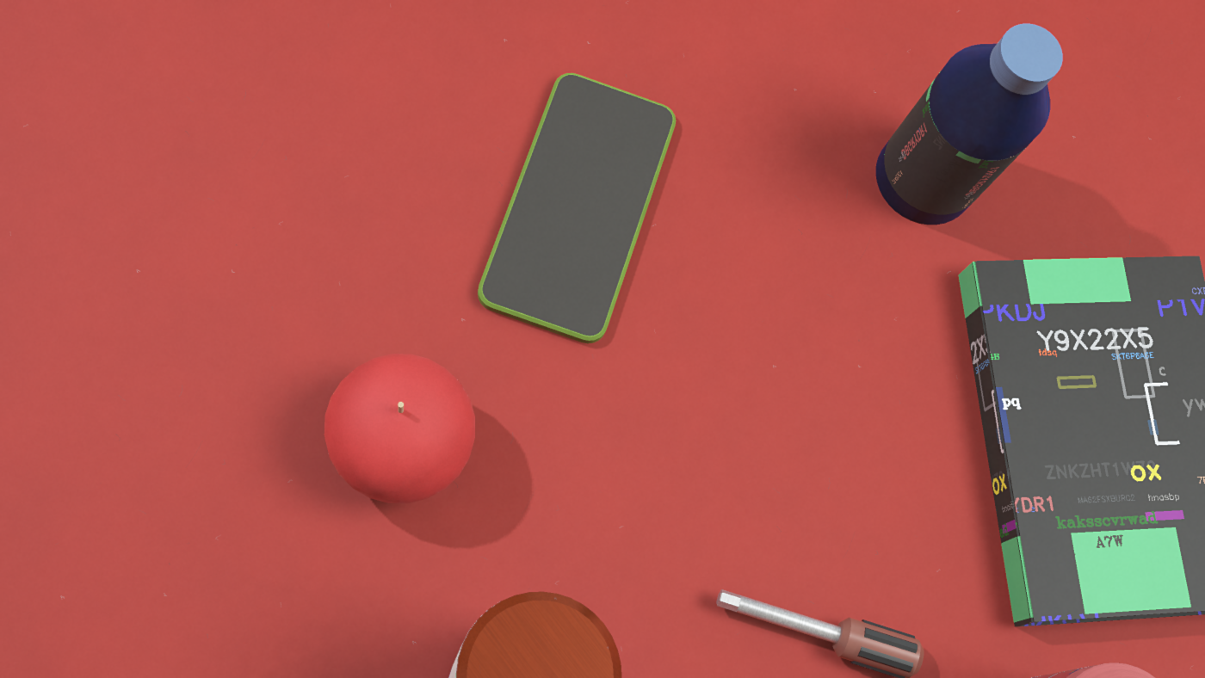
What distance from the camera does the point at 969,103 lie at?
0.684 m

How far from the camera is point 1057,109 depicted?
2.686 ft

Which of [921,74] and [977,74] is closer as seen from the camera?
[977,74]

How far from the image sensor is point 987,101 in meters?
0.678

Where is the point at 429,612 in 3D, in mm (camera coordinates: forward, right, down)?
(684, -83, 131)

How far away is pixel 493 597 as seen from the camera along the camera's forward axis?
69.0cm

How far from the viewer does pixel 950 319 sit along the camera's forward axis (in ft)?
2.522

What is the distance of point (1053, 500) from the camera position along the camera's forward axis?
2.369 ft

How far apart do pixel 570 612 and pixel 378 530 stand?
0.509 ft

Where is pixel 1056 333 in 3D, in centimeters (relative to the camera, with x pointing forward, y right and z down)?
(75.1, 23.9, -0.3)

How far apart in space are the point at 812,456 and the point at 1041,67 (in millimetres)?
221

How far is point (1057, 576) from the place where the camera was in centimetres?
71.0

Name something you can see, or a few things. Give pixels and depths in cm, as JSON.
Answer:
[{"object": "phone", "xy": [577, 208], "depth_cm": 75.0}, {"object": "bottle", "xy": [969, 126], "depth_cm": 68.9}]

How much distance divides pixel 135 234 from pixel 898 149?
0.396 meters

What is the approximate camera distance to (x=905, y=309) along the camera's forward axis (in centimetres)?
76.7

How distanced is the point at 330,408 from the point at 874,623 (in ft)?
0.926

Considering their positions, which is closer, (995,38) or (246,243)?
(246,243)

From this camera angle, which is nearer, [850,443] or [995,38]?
[850,443]
